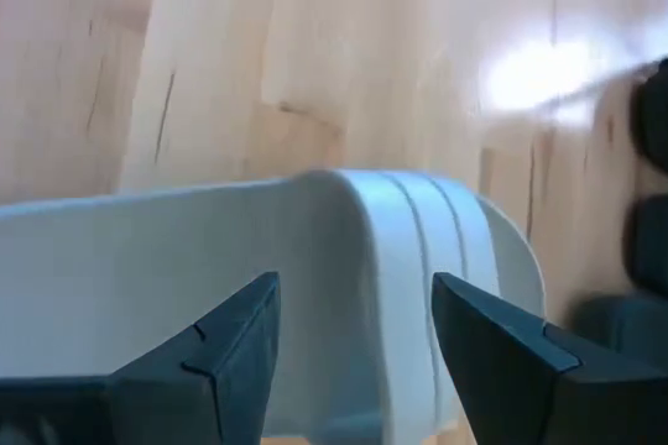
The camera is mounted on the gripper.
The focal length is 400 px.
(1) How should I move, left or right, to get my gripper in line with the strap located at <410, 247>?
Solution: right
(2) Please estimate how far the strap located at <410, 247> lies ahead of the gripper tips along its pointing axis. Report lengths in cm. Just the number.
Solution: 2.3
